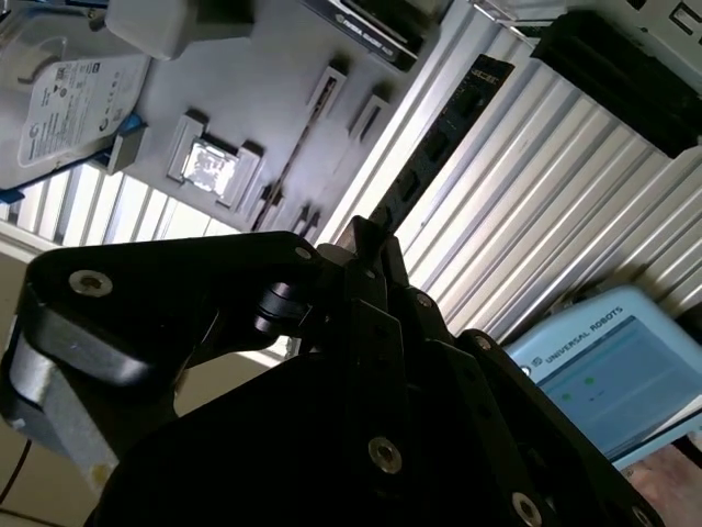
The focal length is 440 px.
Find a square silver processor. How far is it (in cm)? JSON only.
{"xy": [211, 167], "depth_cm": 33.6}
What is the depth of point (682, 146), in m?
0.20
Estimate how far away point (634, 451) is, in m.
0.47
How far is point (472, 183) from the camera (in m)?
0.35
